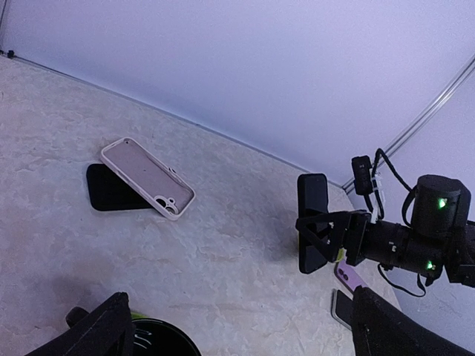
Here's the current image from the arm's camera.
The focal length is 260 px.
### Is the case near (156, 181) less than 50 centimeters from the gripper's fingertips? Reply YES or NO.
YES.

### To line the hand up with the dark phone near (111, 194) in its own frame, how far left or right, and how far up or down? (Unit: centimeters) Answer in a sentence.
The gripper should go 17.3 centimeters left and 7.8 centimeters down.

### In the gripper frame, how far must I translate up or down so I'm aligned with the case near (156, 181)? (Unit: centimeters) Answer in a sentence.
In the gripper's frame, the vertical correction needed to align with the case near (156, 181) is 8.6 centimeters down.

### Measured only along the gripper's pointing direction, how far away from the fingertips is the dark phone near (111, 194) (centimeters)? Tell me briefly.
22.4 centimeters forward.

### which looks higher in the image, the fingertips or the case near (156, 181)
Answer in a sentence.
In the image, the case near (156, 181) appears higher than the fingertips.

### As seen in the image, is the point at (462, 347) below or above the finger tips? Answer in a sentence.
The point at (462, 347) appears below the finger tips in the image.

